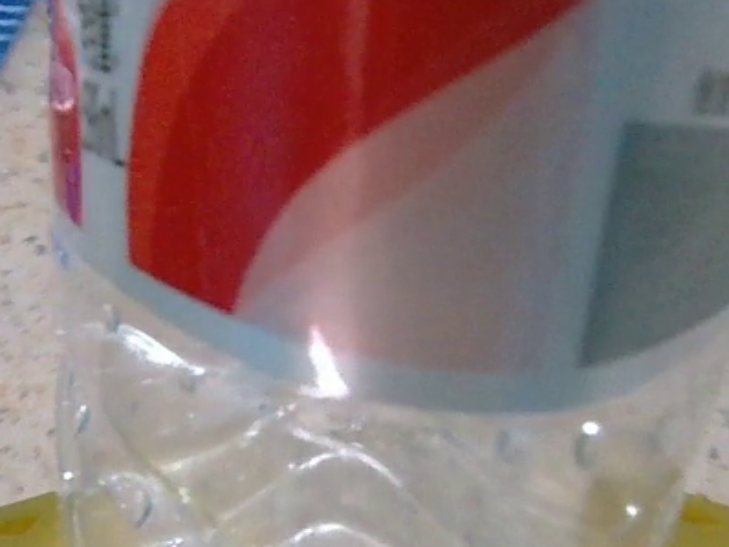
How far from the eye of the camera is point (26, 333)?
16.8cm

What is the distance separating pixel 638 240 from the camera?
0.404 ft

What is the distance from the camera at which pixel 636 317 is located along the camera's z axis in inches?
5.03

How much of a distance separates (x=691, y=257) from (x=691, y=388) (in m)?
0.026

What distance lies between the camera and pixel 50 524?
7.8 cm

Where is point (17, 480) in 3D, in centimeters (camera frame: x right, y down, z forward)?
(-8.7, 5.2, 17.6)

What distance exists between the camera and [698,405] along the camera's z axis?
13.7cm

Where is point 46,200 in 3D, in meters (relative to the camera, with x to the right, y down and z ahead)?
(-0.073, -0.017, 0.160)

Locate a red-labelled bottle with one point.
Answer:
[383, 268]

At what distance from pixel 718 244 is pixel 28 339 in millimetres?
150

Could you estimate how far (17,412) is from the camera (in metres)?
0.173

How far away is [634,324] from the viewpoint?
0.128 meters

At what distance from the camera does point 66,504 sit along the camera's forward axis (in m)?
0.083
